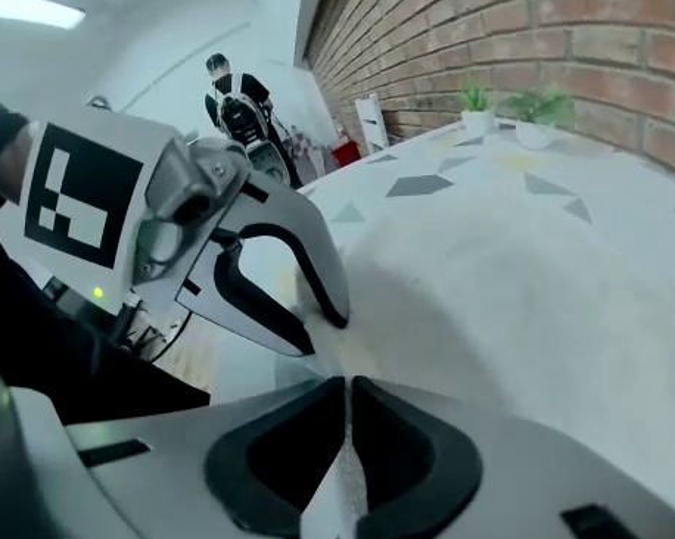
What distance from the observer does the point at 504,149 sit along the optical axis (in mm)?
273

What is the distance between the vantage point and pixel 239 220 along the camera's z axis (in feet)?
0.388

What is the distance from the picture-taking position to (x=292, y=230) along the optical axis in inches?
4.97

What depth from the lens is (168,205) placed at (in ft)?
0.265

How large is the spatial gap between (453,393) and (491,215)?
0.569ft

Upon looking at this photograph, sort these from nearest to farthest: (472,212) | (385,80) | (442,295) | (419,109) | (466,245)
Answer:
(442,295)
(466,245)
(472,212)
(419,109)
(385,80)

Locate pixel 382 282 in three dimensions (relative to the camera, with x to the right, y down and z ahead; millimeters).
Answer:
(39, 11, 189)

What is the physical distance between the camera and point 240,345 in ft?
0.675

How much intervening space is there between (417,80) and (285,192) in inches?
30.64

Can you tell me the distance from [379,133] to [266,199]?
3.382 feet

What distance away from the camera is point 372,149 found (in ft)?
3.933

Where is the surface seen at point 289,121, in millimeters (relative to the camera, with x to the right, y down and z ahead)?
(-560, -1674, 2252)

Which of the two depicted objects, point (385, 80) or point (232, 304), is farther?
point (385, 80)

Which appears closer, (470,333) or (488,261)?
(470,333)

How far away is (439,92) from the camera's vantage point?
0.510 m

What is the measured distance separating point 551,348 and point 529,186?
0.197 metres

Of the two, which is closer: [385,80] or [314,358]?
[314,358]

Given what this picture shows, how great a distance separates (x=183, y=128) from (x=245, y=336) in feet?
10.322

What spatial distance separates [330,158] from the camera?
220.1 centimetres

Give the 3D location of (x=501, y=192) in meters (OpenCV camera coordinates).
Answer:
(0.183, -0.088, 0.206)

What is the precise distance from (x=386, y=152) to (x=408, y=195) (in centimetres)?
24.1

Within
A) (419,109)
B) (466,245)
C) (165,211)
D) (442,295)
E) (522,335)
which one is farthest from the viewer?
(419,109)

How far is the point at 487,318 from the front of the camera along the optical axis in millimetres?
125
